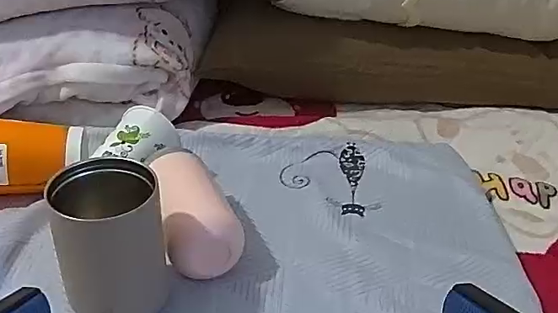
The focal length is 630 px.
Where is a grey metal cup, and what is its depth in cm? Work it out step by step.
Position in the image: (104, 183)
Opposite edges: (56, 253), (162, 233)
Apparent span = √((162 - 56)² + (253 - 233)²) = 108 px
Real span ≈ 7.3 cm
Depth = focal length · real span / apparent span = 630 · 7.3 / 108 = 42.6 cm
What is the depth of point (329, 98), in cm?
77.4
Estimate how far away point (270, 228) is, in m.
0.536
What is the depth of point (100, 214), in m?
0.430
